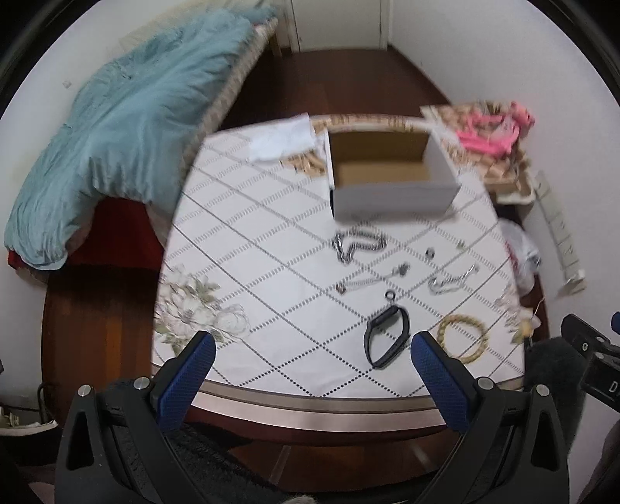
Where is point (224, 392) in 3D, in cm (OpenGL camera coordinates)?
(-11.5, -17.1, -26.5)

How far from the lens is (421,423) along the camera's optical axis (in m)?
0.227

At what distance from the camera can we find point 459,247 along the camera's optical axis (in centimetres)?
30.7

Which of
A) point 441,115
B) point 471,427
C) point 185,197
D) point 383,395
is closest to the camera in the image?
point 471,427

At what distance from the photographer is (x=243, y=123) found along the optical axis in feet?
3.789

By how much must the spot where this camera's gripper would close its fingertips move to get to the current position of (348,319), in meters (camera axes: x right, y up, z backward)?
(0.046, -0.035, -0.158)

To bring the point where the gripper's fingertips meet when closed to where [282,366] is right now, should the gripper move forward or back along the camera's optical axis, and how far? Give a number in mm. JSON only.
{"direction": "forward", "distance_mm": 144}

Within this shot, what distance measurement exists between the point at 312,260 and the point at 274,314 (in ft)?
0.290

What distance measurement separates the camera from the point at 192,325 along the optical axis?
303 millimetres

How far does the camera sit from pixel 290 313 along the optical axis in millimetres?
299

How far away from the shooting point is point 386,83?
124.0 cm

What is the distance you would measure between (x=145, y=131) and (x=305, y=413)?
1.755 ft

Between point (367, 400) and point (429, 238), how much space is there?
23.9 cm

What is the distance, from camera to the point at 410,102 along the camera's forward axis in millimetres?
1136

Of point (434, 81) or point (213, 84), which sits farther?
point (434, 81)

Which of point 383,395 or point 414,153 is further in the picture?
point 414,153

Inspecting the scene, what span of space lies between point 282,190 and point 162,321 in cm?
28.4

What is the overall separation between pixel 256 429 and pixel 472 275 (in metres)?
0.363

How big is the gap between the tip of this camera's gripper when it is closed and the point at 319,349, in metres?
0.164

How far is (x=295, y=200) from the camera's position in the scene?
36.3 cm

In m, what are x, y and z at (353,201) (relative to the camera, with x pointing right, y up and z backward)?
(0.055, 0.082, -0.304)

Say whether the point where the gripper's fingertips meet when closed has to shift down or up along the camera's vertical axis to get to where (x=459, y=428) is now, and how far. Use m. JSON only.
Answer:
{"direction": "down", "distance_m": 0.025}

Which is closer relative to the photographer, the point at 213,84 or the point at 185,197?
the point at 185,197

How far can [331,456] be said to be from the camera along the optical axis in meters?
0.550

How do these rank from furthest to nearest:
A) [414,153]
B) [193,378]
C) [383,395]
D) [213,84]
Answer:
[213,84] > [414,153] > [383,395] > [193,378]

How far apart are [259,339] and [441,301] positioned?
245 mm

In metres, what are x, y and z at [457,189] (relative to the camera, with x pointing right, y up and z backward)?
(0.200, 0.102, -0.271)
